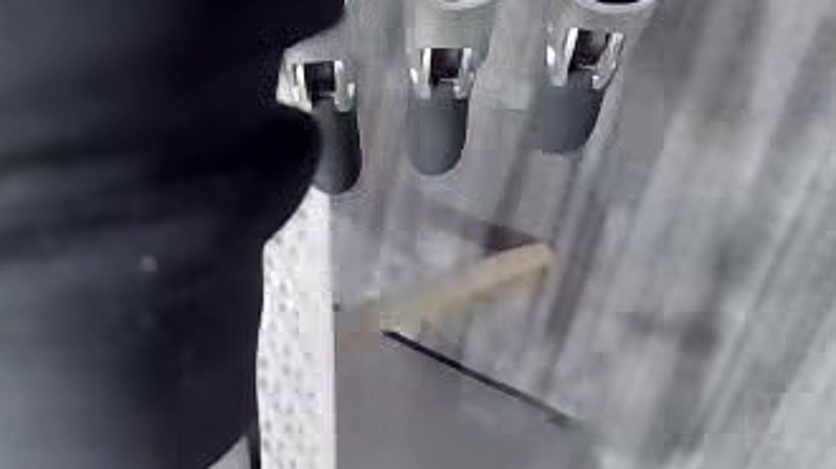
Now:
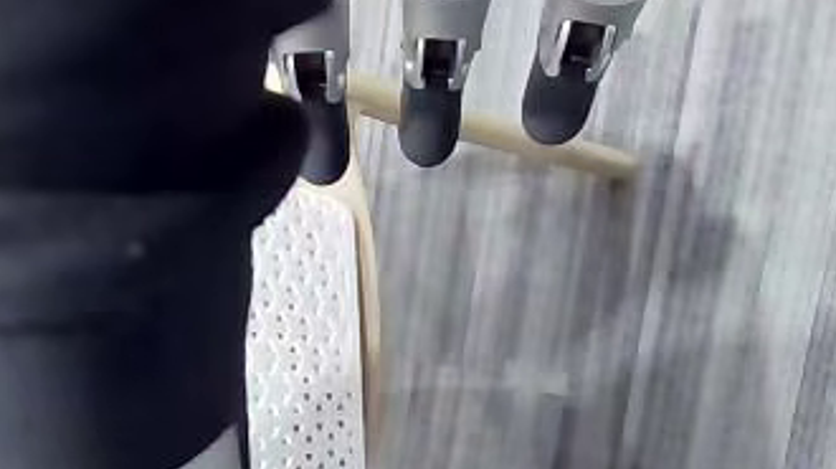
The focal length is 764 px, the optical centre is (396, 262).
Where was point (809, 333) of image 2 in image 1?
[806, 50]
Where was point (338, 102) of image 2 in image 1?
on the gripper
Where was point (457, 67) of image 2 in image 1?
on the gripper
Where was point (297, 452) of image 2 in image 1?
hidden
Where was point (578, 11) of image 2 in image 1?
on the gripper
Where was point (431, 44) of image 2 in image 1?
on the gripper
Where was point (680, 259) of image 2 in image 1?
out of view
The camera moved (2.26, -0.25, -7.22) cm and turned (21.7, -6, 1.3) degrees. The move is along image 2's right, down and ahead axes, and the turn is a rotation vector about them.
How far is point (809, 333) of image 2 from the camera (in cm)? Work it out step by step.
Same point in image 1: (806, 50)
Lens distortion: small
Without the rotation = (806, 50) rotated by (-21.7, 6, -1.3) degrees = (897, 331)
Shift in x = 897 − 809 = 88 px
Pixels from centre = 897 − 396 = 501 px
Depth = (focal length × move right − pixels from centre × move ahead) / shift = (764 × 2.26 − 501 × (-7.22)) / 88 = (1726.64 − (-3617.22)) / 88 = 5343.86 / 88 = 60.7 cm
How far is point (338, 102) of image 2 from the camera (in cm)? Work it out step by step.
Same point in image 1: it moves with the camera, so can't triangulate
Estimated depth ≈ 15.4 cm
